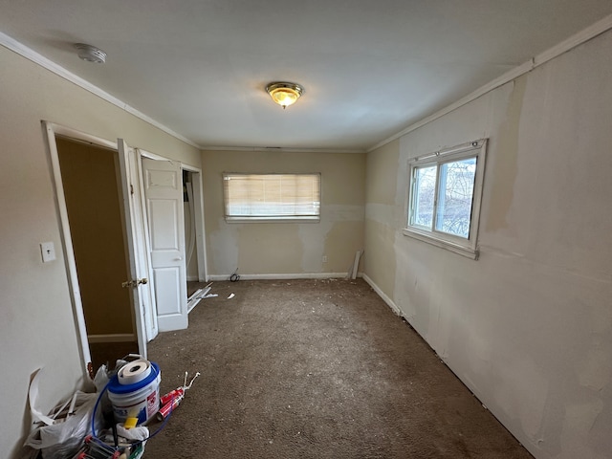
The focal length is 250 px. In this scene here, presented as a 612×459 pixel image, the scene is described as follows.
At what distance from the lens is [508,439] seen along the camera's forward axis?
1623 mm

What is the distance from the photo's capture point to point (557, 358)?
138 cm

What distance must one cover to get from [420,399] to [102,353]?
9.71ft

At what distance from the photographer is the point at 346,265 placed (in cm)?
478

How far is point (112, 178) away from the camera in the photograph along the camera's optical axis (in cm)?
245

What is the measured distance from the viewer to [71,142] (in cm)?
234

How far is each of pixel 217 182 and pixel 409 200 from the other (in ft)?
10.5

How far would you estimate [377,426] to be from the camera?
5.59 ft

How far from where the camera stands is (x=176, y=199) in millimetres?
2787

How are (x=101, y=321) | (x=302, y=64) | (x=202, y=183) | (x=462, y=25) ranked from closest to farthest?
(x=462, y=25) < (x=302, y=64) < (x=101, y=321) < (x=202, y=183)

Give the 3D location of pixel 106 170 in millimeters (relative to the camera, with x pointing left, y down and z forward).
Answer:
(1955, -577, 2426)

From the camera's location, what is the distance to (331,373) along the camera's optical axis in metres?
2.23

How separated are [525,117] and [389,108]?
1.08m

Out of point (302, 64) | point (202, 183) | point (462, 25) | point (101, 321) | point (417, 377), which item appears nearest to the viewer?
point (462, 25)

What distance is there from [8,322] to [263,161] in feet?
11.8

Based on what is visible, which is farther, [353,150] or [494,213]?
[353,150]

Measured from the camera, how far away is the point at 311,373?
2.22 meters

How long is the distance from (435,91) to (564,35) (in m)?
0.76

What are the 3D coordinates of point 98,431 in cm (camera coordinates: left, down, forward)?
(134, 131, 160)

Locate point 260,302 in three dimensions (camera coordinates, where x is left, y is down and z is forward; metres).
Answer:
(0.67, 1.09, 3.67)

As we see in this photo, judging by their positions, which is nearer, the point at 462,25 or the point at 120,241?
the point at 462,25

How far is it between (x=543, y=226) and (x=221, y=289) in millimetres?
4063

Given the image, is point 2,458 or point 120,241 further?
point 120,241
